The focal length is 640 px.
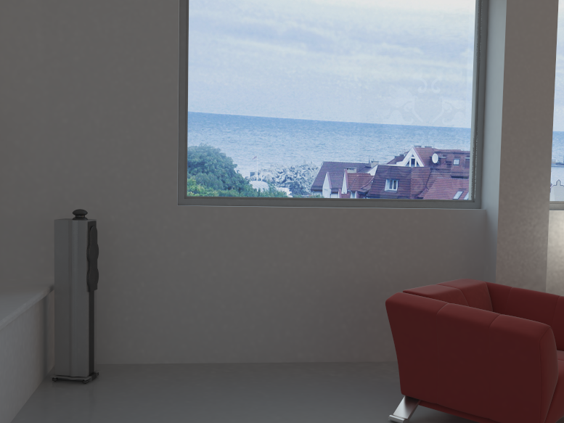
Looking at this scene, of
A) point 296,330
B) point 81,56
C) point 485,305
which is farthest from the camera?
point 296,330

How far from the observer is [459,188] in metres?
5.21

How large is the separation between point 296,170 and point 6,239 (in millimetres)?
2233

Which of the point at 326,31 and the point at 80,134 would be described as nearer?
the point at 80,134

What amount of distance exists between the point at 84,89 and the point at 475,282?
10.1ft

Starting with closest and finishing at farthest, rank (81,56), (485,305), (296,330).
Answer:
(485,305) < (81,56) < (296,330)

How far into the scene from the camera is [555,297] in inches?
164

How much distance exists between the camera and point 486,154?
16.8 feet

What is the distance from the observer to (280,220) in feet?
16.1

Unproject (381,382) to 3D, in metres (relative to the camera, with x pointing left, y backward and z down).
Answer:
(-0.70, -4.54, 1.20)

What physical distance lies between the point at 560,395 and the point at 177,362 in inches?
105

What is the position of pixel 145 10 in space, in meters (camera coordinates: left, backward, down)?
(1.00, -4.69, -1.47)

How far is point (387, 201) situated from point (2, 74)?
3.04 m

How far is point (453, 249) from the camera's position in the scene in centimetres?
509

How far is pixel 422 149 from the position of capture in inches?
203

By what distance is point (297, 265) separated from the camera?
493cm

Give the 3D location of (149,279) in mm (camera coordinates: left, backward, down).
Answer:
(998, -4788, 513)

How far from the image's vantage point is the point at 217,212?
4.83m

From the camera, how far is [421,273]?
5.07 metres

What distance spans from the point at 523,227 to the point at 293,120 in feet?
6.30

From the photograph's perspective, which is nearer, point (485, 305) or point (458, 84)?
point (485, 305)

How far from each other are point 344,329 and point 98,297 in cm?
189
